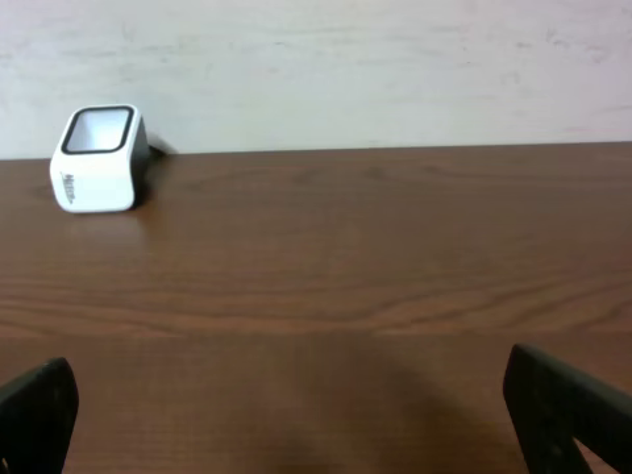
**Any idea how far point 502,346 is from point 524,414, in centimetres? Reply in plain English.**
The 3D distance between point 502,346 and point 524,414 comes to 24.0 cm.

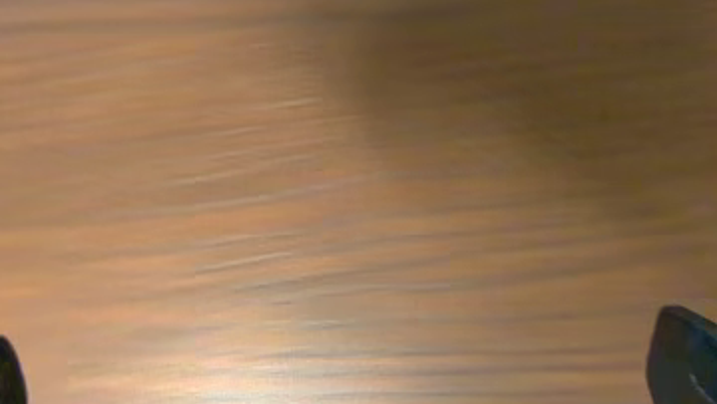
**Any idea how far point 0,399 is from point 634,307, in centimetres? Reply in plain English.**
The 3D distance between point 0,399 and point 634,307 comes to 15.9 cm.

